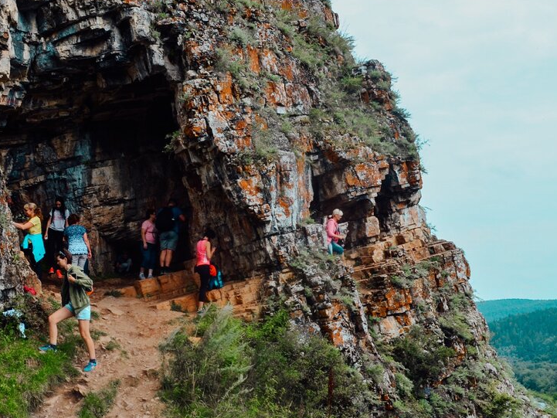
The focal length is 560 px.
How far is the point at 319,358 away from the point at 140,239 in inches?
277

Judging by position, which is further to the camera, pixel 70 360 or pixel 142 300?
pixel 142 300

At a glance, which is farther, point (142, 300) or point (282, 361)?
point (142, 300)

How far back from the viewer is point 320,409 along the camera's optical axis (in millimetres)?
9974

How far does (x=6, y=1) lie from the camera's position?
11.7 m

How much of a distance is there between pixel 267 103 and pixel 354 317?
554cm

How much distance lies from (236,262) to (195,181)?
2181 mm

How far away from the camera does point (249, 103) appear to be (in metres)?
13.3

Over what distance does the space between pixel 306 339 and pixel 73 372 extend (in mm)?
4803

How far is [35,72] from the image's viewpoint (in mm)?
12529

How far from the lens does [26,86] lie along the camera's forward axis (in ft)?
41.1

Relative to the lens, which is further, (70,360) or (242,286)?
(242,286)

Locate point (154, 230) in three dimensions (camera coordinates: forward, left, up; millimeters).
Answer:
(13519, 3036, -532)

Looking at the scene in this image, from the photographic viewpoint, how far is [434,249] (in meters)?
17.3

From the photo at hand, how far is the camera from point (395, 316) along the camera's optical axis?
1428cm

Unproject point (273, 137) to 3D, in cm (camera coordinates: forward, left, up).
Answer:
(1340, 14, 168)

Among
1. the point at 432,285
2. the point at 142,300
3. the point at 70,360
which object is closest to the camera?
the point at 70,360

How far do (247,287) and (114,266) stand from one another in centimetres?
469

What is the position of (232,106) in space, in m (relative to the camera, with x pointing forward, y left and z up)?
(12.93, 1.07, 2.33)

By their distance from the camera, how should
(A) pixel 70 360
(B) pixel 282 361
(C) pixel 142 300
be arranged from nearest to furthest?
(A) pixel 70 360
(B) pixel 282 361
(C) pixel 142 300

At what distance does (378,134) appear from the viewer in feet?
55.9

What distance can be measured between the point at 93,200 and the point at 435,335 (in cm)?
961

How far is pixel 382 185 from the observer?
17513 millimetres
